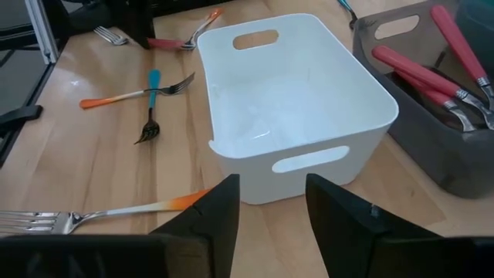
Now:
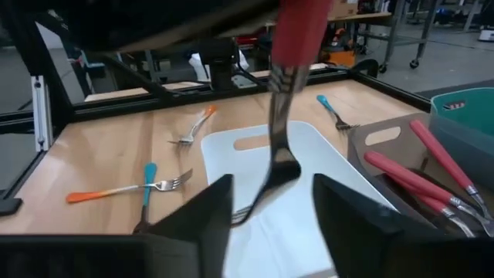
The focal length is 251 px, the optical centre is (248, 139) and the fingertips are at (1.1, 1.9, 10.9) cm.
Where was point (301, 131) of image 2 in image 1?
[305, 25]
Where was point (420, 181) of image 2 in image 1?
[429, 76]
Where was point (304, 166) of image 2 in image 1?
[308, 64]
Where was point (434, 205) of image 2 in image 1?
[437, 99]
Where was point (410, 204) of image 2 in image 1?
[414, 100]
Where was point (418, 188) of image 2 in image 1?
[426, 83]
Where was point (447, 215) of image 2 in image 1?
[448, 107]
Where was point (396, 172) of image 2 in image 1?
[405, 68]
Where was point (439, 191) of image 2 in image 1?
[447, 84]
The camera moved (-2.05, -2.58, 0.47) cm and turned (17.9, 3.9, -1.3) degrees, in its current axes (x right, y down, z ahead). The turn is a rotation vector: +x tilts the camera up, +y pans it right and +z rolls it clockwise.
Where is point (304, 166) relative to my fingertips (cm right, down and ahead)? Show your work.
In image 1: (308, 64)
Lens distortion: small
With the camera's turn undone = (308, 64) rotated by (-17.9, -3.9, 1.3) degrees = (289, 146)
Shift in y = 146 - 166 = -20 px
Pixels from centre = 146 - 139 = 7 px
Depth = (focal length · move down - pixels from centre · move ahead) / shift = (251 · (-2.58) - 7 · 0.47) / (-20) = (-647.58 - 3.29) / (-20) = -650.87 / (-20) = 32.5 cm
Right of the camera = (x - centre x) · depth / focal length = (304 - 248) · 32.5 / 251 = 7.3 cm
Down from the camera = (y - centre y) · depth / focal length = (166 - 139) · 32.5 / 251 = 3.5 cm
Offset = (right, down, depth) - fingertips = (7.3, 3.5, 32.5) - (1.1, 1.9, 10.9) = (6.2, 1.6, 21.6) cm
Is that point where the fingertips would close? no
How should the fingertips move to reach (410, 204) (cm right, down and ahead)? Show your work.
In image 1: (414, 100)
Lens distortion: small, but the point shifts too little to triangulate reliably
Depth by eye ≈ 29.2 cm
Right of the camera ≈ 19.1 cm
Down from the camera ≈ 7.6 cm
Offset = (right, down, depth) - fingertips = (19.1, 7.6, 29.2) - (1.1, 1.9, 10.9) = (18.0, 5.7, 18.3) cm
Is that point where the fingertips would close? no
